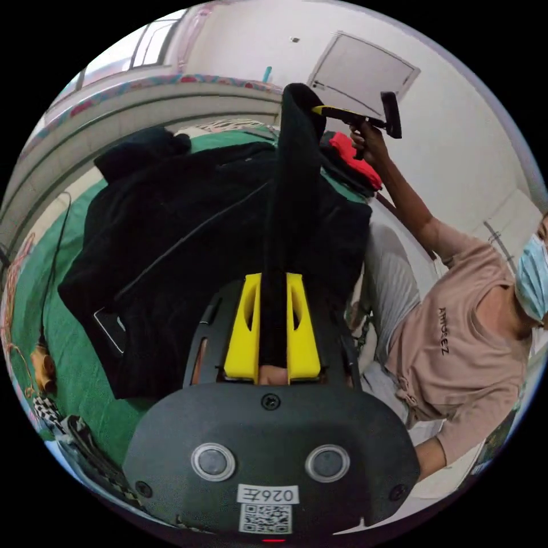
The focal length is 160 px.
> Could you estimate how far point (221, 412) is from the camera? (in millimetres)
42 mm
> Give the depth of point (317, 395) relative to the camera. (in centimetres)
4.7 cm
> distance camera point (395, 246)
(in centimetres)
41.4 cm
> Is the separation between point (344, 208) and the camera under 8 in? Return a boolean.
false
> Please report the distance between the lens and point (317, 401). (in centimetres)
4.6 cm
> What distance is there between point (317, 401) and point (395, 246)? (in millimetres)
532 mm
